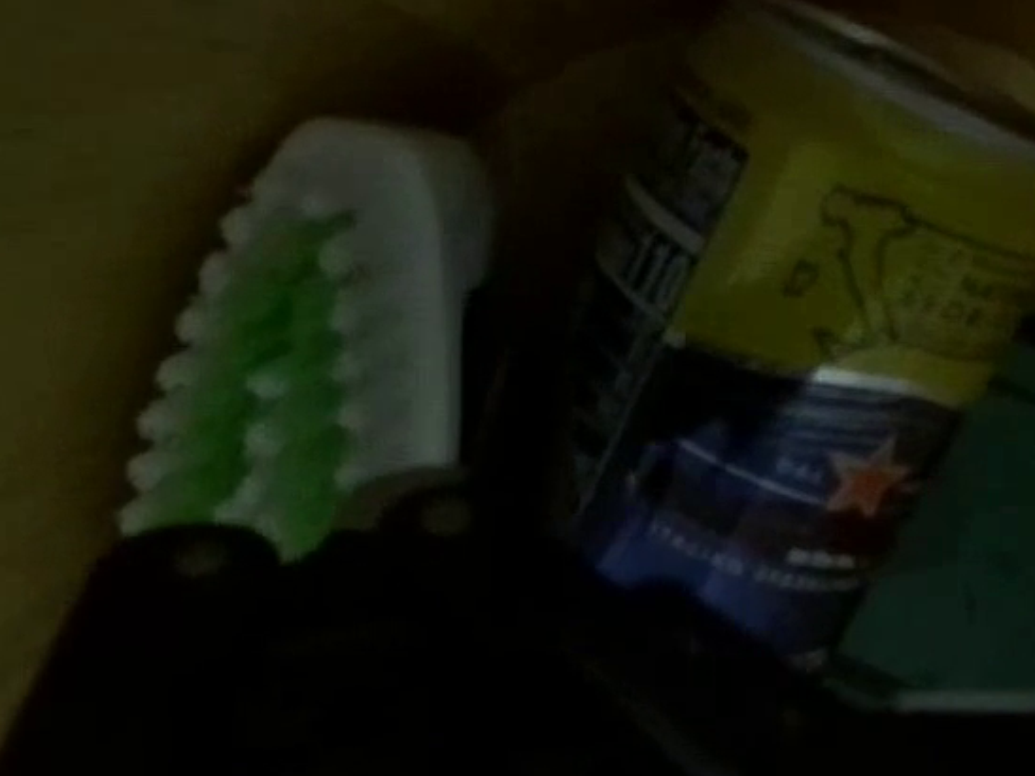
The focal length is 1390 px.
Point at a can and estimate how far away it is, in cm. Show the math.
Pixel: (835, 227)
Endpoints: (599, 231), (960, 416)
Apparent size = sqrt((960 - 599)**2 + (416 - 231)**2) = 406 px
Actual size ~ 5.2 cm
Distance = focal length * actual size / apparent size = 1390 * 5.2 / 406 = 17.8 cm
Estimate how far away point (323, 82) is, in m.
0.165
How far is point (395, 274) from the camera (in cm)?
16.7
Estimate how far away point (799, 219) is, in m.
0.164
